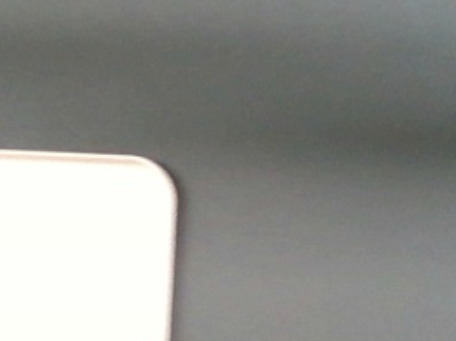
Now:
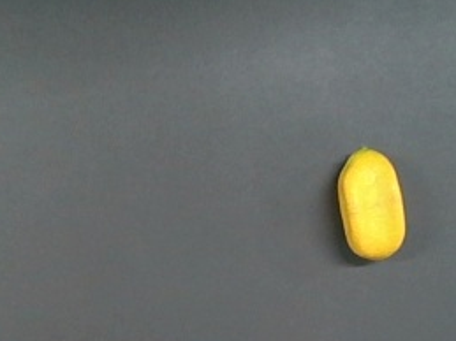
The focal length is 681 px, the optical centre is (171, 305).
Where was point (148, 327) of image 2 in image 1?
out of view
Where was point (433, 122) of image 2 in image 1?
out of view
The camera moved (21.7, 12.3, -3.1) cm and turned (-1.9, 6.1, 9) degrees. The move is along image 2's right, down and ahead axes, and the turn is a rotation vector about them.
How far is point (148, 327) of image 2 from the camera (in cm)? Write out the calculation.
Same point in image 1: out of view, so can't triangulate
Estimated depth ≈ 58.1 cm
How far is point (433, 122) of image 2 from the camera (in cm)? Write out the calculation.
Same point in image 1: out of view, so can't triangulate
Estimated depth ≈ 54.6 cm
